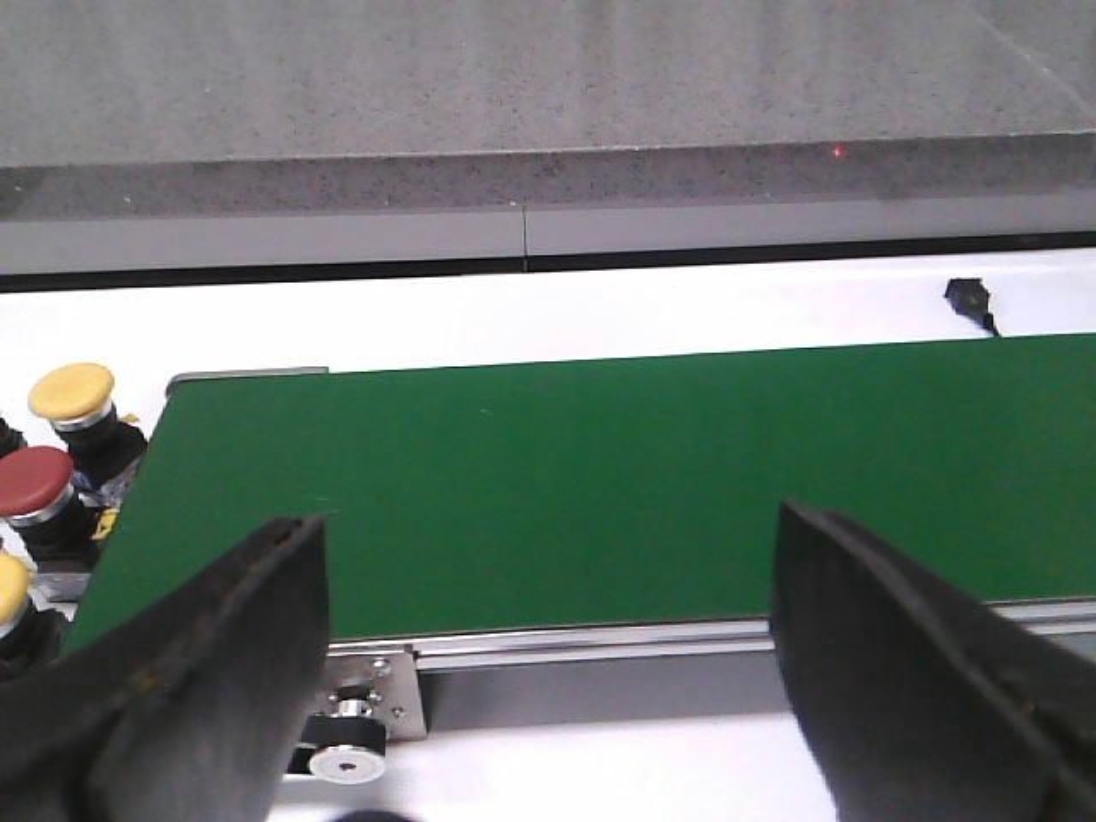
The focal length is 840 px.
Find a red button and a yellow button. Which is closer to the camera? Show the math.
Red button: pixel (36, 471), depth ≈ 36.1 cm
Yellow button: pixel (71, 393), depth ≈ 39.9 cm
Compare the depths: 36.1 < 39.9
Closer to the camera: red button
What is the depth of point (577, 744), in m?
0.343
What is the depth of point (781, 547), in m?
0.117
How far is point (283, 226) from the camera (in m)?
0.572
